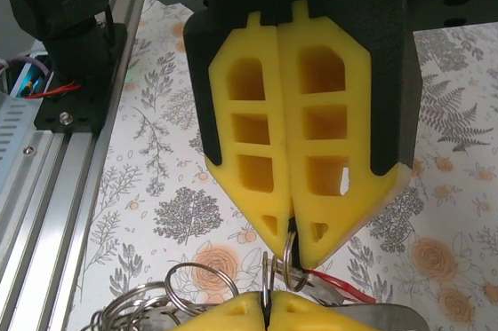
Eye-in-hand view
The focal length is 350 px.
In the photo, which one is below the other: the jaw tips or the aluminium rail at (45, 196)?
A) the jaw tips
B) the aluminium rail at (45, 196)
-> A)
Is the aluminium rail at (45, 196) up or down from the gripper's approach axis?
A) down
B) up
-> A)
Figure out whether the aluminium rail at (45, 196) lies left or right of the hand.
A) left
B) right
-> A)
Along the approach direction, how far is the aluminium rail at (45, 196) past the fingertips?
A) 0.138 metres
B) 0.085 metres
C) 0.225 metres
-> C)
